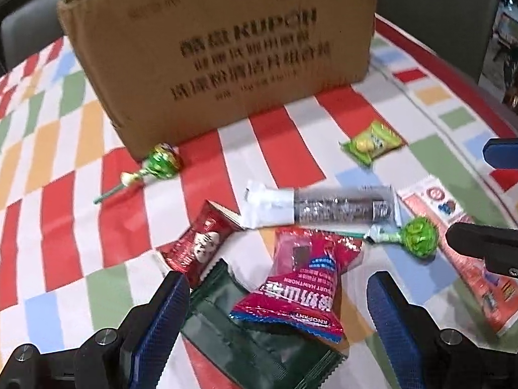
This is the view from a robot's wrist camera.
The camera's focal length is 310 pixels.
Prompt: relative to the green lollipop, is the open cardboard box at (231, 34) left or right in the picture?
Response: left

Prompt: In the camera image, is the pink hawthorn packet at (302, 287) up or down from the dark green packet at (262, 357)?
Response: up

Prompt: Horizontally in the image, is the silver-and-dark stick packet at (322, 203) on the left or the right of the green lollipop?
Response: left

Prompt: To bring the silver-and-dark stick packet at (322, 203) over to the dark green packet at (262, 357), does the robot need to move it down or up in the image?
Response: down

